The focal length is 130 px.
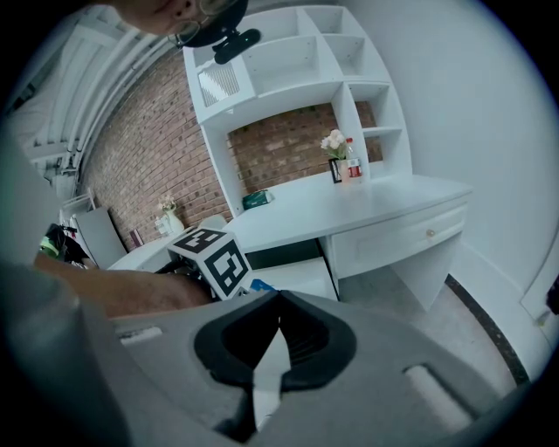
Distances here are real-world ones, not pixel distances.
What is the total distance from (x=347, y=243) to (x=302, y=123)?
83.7 cm

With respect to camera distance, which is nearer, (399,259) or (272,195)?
(399,259)

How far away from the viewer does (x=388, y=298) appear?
0.705m

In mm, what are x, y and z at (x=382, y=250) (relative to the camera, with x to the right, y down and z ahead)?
(266, 72, 290)

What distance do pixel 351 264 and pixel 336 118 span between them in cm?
82.2

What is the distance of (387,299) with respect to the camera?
0.703 metres

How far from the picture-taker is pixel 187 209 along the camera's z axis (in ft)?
3.294

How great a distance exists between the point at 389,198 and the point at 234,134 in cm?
96.1

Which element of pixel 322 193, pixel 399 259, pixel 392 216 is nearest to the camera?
pixel 392 216

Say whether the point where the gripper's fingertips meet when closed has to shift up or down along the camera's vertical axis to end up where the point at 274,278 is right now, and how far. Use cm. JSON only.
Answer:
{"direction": "down", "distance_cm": 12.9}

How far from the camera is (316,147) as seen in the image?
0.796 metres

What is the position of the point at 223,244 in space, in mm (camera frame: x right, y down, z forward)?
(-66, 24, 142)

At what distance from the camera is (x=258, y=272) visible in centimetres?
40.1

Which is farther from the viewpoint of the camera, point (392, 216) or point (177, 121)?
point (177, 121)

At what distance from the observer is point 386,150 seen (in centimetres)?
63.1

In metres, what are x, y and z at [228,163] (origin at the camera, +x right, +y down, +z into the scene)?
(-0.315, -0.357, 0.721)

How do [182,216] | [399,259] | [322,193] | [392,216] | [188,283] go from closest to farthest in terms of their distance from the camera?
[188,283] → [392,216] → [399,259] → [322,193] → [182,216]

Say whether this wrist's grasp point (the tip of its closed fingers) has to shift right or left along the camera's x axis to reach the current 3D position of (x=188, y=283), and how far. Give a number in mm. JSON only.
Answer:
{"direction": "left", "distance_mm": 92}

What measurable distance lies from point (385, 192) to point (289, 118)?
74.8 centimetres

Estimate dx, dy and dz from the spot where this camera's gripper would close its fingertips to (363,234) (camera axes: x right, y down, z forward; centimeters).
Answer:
(20.2, -2.6, 17.0)

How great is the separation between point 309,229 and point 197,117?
0.731 meters

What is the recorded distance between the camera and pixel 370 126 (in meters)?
0.693

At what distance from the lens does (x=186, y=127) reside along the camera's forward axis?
0.749 meters

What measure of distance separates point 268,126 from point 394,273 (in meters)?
1.488

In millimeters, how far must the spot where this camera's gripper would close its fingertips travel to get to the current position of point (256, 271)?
323

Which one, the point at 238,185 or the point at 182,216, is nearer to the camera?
the point at 238,185

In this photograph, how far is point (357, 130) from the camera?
0.490 m
